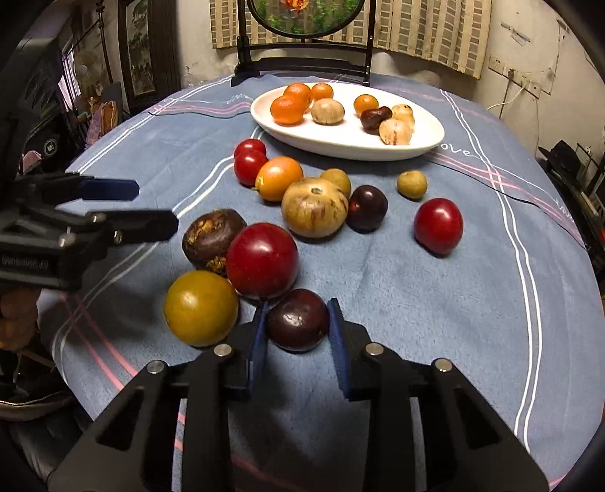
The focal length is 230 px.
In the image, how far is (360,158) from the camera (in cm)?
20.1

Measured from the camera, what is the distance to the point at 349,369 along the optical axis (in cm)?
7.0

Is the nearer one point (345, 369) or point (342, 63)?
point (345, 369)

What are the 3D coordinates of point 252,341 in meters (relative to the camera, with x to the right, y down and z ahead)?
(-0.019, 0.037, 0.085)

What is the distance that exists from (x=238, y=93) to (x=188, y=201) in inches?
13.85

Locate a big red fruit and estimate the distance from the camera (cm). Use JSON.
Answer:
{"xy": [262, 260], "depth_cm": 10.9}

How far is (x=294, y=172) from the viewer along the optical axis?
0.17m

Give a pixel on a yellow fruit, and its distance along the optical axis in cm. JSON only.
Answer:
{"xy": [200, 307], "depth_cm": 9.5}

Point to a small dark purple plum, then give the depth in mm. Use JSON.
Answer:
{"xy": [298, 320], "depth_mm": 103}

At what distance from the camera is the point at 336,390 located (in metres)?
0.10

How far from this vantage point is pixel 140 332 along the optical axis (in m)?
0.11

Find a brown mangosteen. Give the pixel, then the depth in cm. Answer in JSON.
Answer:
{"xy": [212, 240], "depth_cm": 13.2}

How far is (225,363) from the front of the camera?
2.79 inches

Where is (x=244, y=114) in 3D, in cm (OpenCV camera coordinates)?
(-8.1, -19.4, 29.4)

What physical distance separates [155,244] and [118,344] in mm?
85

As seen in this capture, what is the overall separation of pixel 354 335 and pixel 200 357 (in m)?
0.06

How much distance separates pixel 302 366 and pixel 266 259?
0.187 feet

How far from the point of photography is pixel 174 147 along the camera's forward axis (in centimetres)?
25.8

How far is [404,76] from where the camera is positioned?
0.83m

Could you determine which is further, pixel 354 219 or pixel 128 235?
pixel 354 219

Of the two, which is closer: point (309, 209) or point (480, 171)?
point (309, 209)
